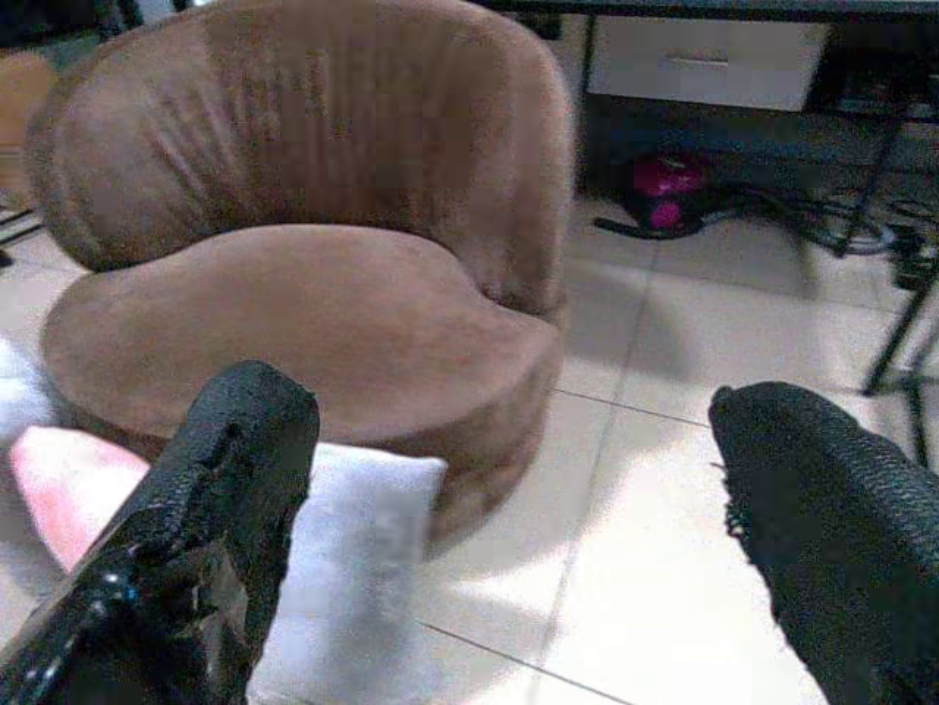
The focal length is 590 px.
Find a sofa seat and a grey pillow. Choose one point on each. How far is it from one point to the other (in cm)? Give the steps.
Sofa seat: pixel (295, 322), depth ≈ 76.8 cm
Grey pillow: pixel (352, 544), depth ≈ 60.1 cm
Gap across the image ≈ 25.5 cm
Depth gap = 76.8 − 60.1 = 16.7 cm
Total distance = √(gap across the image² + depth gap²) = √(25.5² + 16.7²) = 30.5 cm
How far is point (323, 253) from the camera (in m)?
0.923
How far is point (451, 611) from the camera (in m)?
0.859
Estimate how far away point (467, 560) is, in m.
0.921
